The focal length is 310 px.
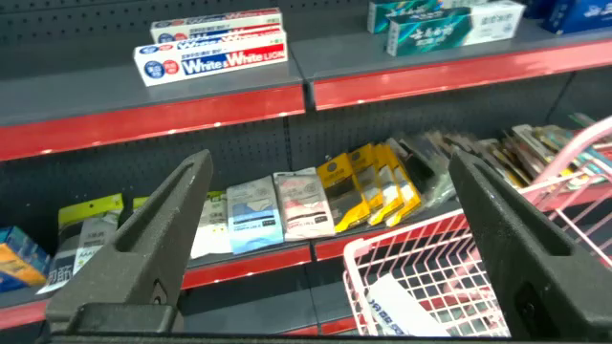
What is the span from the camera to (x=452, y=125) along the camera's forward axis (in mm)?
954

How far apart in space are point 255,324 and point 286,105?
0.835 m

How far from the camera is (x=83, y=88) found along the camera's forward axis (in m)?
0.460

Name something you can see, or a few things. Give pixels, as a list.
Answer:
- pink wire cart (449, 277)
- white package (397, 306)

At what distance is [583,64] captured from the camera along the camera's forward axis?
50.1cm

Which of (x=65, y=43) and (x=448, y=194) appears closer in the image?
(x=65, y=43)

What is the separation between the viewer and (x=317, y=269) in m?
1.101

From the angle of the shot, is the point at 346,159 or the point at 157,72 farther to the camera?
the point at 346,159

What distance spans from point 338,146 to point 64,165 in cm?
70.8

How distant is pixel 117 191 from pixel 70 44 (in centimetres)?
39.4

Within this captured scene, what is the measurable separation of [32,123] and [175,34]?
240 mm

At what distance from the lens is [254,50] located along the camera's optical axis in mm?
459

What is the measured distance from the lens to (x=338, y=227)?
0.741 m

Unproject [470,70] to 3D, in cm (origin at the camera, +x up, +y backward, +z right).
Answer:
(16.0, -46.7, 25.3)

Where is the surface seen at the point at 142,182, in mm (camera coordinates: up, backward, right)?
(-17, -843, -436)

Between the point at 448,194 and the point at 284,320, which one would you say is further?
the point at 284,320

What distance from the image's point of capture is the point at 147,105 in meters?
0.408

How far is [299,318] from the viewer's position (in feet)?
3.354
